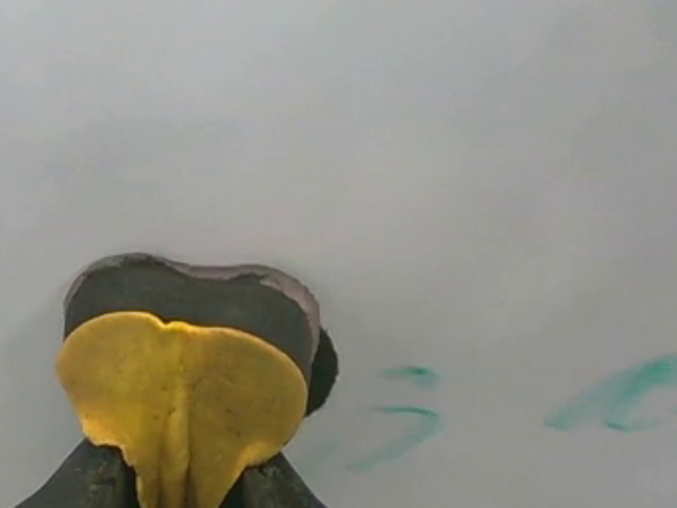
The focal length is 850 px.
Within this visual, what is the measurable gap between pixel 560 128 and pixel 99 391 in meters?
0.07

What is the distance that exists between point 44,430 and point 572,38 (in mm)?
102

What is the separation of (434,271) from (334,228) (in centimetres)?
1.8

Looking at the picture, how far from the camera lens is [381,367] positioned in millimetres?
141

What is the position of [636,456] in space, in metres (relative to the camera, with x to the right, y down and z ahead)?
(0.054, 0.037, 0.163)

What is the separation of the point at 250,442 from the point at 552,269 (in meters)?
0.05

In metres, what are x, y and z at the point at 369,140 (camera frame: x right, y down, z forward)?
(0.003, -0.014, 0.114)

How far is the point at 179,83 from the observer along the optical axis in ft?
0.34

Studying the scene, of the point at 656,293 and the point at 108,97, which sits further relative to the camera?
the point at 656,293

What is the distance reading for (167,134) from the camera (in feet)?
0.36

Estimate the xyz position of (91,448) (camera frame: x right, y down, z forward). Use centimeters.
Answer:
(-3.8, 3.0, 12.4)

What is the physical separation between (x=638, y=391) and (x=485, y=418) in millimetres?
25

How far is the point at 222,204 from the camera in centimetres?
11.7

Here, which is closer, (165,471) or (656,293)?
(165,471)

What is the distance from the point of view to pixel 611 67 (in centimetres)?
11.4

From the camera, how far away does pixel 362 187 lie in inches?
4.67

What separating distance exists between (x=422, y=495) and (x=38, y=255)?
0.09m

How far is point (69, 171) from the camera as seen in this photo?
0.11 m

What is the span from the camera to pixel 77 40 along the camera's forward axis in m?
0.10

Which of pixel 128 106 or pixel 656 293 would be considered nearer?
pixel 128 106

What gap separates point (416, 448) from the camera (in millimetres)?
154
